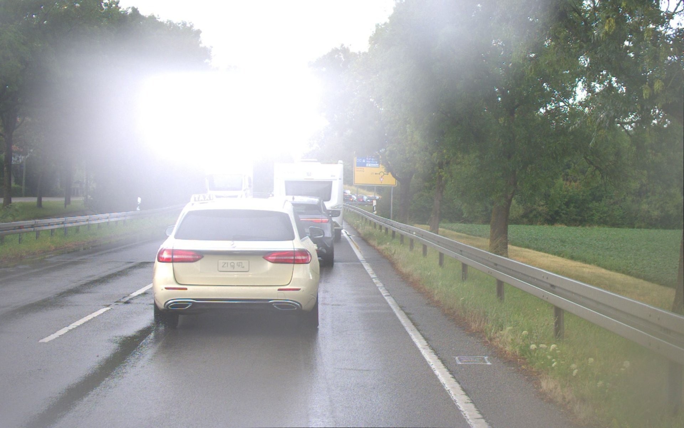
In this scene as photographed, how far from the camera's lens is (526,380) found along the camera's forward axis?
10.0 metres

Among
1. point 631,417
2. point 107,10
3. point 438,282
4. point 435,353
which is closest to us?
point 631,417

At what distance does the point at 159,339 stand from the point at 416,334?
2.75 meters

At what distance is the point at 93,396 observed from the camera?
9193 mm

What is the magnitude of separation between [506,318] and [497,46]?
803 inches

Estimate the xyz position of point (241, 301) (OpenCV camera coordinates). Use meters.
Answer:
(-1.02, 0.95, 12.61)

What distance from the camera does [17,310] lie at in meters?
15.6

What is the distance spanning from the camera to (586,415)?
8176 millimetres

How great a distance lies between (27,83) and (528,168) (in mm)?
26748

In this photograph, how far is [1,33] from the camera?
44.7 m

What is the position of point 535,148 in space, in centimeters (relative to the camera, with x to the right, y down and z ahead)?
(546, -169, 3395)

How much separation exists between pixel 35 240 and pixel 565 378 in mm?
24497

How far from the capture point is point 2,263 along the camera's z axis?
2524cm

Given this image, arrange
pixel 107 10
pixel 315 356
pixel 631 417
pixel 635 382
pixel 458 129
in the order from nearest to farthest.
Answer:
pixel 631 417, pixel 635 382, pixel 315 356, pixel 458 129, pixel 107 10

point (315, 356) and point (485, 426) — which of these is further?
point (315, 356)

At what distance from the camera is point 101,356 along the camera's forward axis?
1134 cm

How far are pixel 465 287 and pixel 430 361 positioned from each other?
285 inches

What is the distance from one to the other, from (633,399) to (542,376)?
1807mm

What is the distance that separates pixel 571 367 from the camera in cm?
957

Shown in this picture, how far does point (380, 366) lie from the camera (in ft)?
35.8

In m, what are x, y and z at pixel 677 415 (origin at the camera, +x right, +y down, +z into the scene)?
(2.22, 1.34, 8.01)

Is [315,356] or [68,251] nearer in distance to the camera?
[315,356]

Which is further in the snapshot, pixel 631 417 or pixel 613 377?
pixel 613 377
